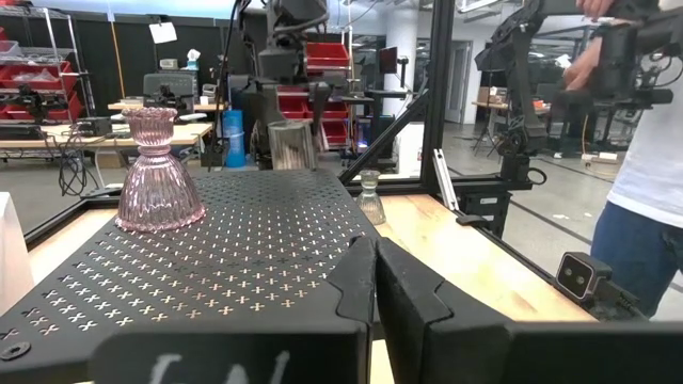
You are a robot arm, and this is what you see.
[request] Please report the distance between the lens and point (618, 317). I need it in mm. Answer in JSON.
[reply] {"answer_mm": 379}
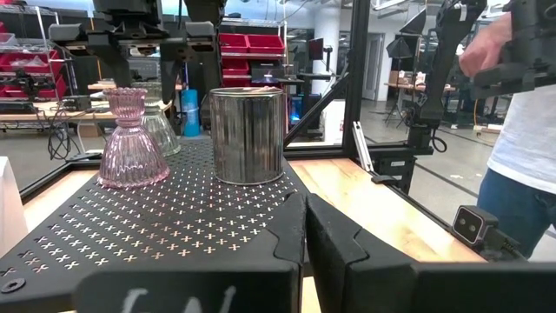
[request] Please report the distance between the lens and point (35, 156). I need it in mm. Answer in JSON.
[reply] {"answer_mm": 2902}
